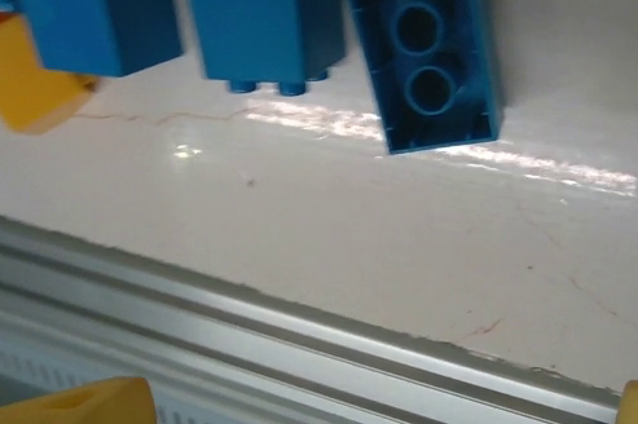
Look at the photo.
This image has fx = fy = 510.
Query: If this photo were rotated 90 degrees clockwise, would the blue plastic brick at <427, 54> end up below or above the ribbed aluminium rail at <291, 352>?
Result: below
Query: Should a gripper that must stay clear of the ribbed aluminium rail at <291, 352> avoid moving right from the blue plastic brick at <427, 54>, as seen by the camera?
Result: no
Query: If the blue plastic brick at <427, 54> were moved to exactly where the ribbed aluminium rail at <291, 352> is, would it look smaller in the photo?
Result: yes
